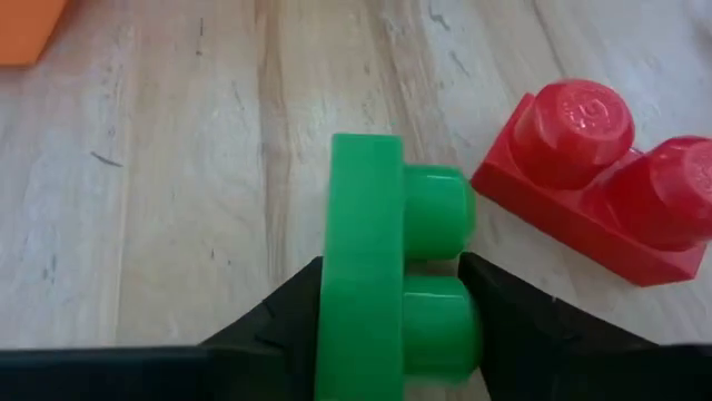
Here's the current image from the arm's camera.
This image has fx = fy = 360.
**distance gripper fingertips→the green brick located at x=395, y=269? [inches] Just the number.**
1.0

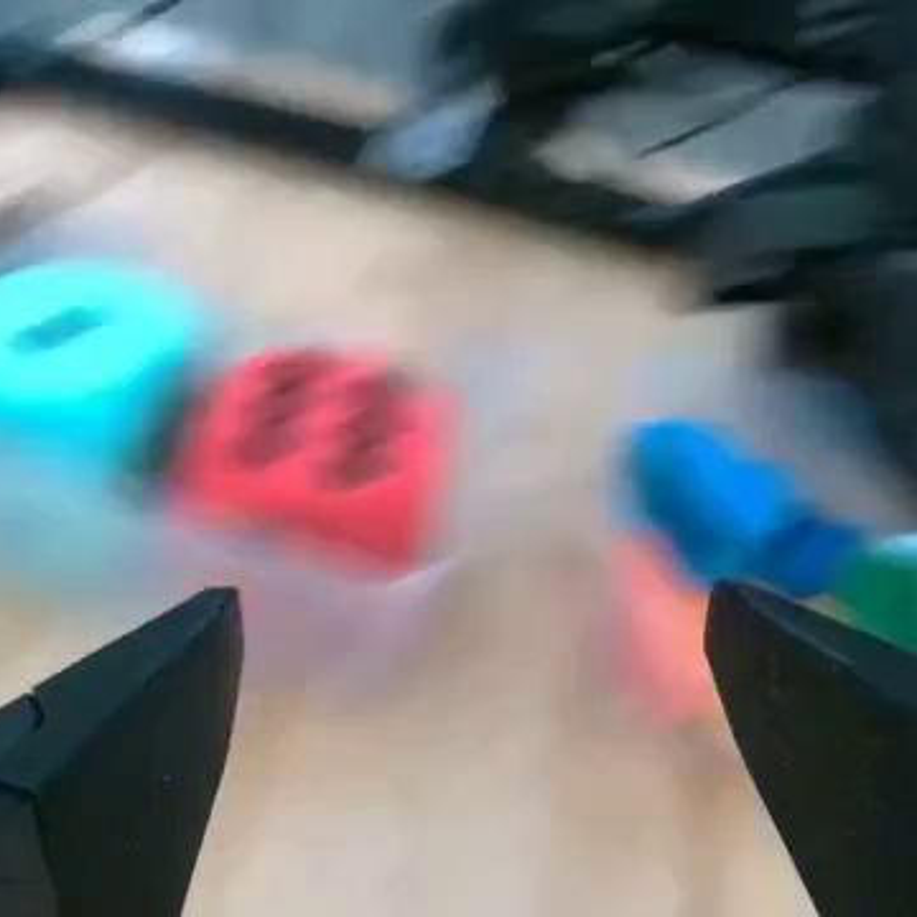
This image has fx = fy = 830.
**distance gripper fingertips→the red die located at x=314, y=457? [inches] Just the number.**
5.9

